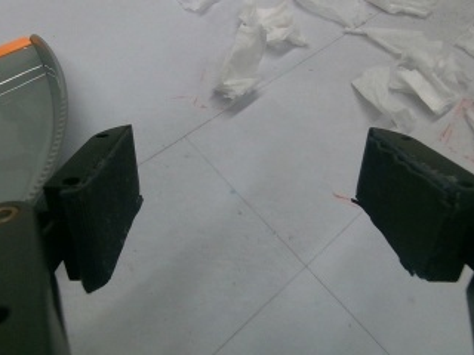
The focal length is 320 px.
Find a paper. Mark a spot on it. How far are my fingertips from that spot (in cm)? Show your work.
Where the fingertips would meet: pixel (243, 163), depth ≈ 10.8 cm
Paper: pixel (369, 85), depth ≈ 20.0 cm
Forward = object depth - fingertip depth = 20.0 - 10.8 = 9.2 cm
Right of the fingertips ≈ 8.2 cm
Down from the fingertips ≈ -5.3 cm
Distance = √(forward² + right² + down²) = √(9.2² + 8.2² + (-5.3)²) = 13.4 cm
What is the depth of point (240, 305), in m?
0.14
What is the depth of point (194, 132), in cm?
18.0
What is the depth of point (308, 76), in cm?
20.4
